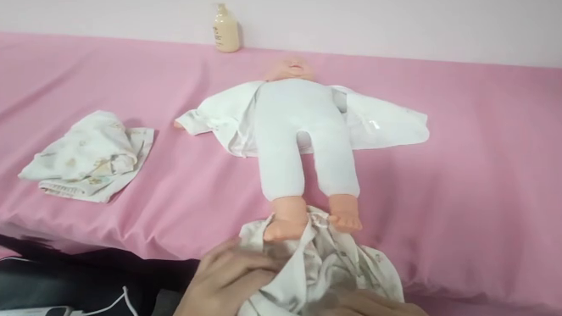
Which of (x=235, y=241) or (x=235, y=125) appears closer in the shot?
(x=235, y=241)

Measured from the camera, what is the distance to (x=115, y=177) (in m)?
0.402

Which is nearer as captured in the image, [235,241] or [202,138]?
[235,241]

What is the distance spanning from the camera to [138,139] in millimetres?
457

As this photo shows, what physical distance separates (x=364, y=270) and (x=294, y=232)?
0.289 ft

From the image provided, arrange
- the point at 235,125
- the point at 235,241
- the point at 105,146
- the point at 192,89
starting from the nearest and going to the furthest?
the point at 235,241 → the point at 105,146 → the point at 235,125 → the point at 192,89

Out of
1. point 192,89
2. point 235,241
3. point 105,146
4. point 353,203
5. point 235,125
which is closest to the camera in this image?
point 235,241

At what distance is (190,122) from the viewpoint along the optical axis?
0.490 m

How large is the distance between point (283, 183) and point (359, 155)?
197mm

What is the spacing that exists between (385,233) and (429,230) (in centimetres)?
5.5

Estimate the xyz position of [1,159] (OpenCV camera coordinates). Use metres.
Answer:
(-0.474, 0.002, 0.454)

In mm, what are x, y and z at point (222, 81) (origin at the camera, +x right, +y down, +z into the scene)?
(-152, -262, 659)

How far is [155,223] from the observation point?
14.13 inches

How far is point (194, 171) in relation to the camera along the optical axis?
1.402 feet

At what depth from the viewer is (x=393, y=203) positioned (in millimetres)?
387

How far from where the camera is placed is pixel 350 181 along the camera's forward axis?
36.6 centimetres

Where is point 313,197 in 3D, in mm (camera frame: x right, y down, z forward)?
(47, 73, 389)

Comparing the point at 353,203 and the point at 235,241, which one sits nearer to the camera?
the point at 235,241

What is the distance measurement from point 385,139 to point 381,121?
0.047 m

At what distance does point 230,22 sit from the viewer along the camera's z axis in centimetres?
73.2

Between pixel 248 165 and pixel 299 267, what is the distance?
0.226 metres

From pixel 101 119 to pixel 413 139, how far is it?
1.845 ft

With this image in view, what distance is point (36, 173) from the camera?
1.234ft
